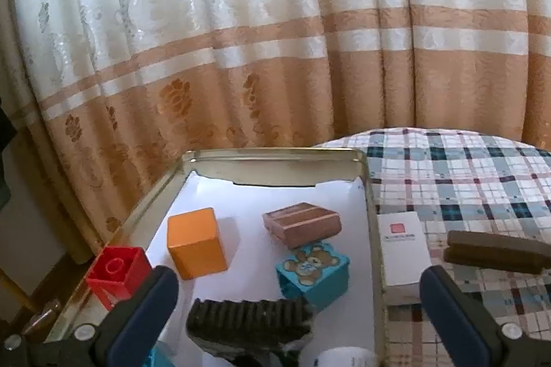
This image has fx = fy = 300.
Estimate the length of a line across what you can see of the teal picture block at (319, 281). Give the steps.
True size ≈ 4.5 cm
Edge pixels: (293, 250), (335, 299)
Apparent size = sqrt((335 - 293)^2 + (299 - 250)^2) = 65 px
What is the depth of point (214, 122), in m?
0.618
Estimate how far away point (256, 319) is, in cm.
14.6
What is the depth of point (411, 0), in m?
0.343
